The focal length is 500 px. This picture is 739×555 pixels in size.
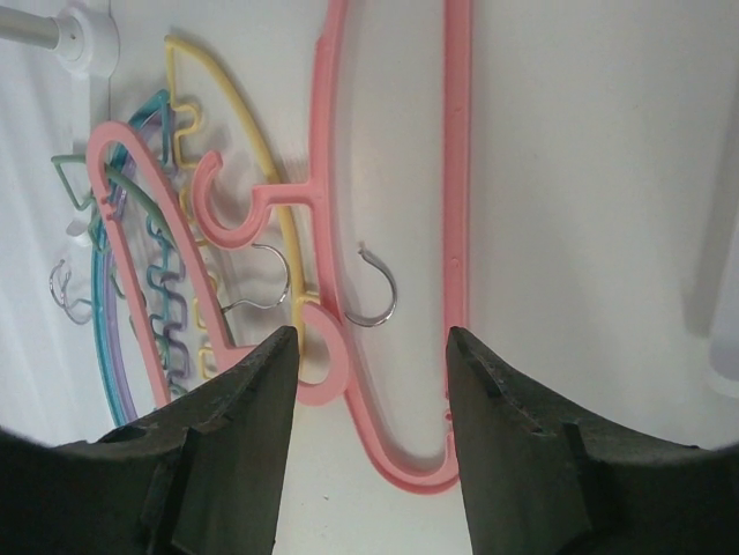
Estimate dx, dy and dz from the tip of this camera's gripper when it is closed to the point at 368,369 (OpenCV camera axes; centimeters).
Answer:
(-0.1, 5.0, 21.4)

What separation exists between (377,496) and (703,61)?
344 millimetres

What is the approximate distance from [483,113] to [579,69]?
5.5 cm

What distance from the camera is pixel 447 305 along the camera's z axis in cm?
31.7

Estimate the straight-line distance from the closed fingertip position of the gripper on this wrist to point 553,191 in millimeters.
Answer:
175

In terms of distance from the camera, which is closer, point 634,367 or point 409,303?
point 634,367

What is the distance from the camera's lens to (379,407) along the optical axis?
0.364 m

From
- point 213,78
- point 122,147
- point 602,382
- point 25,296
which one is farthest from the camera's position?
point 25,296

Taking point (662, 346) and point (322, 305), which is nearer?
point (662, 346)

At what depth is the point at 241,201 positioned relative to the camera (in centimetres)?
39.9

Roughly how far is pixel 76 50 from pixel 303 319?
1.020ft

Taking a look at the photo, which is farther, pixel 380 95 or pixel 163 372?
pixel 163 372

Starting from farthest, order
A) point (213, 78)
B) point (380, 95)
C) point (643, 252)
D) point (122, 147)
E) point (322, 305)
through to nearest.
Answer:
1. point (122, 147)
2. point (213, 78)
3. point (322, 305)
4. point (380, 95)
5. point (643, 252)

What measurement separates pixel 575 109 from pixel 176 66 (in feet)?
1.052

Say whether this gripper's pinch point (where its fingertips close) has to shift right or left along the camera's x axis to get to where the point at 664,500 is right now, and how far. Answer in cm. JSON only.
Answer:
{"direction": "right", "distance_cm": 2.5}

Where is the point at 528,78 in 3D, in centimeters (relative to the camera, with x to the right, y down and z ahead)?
(8.8, -11.0, 27.3)

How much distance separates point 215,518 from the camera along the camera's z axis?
0.235 ft

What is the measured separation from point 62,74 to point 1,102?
0.443 feet

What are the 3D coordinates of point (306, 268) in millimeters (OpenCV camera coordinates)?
(-47, -6, 376)

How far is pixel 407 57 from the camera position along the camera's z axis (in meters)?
0.307

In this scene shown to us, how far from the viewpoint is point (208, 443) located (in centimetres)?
7.0

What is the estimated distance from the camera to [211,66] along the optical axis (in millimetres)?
385

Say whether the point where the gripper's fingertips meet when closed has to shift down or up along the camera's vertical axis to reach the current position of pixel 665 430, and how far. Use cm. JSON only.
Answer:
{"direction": "down", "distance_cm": 6.7}

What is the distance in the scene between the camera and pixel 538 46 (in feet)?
0.877

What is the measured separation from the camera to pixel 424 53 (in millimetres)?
302

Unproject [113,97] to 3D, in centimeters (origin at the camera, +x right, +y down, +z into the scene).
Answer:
(-23.7, -16.7, 46.3)

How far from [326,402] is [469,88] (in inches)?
9.10
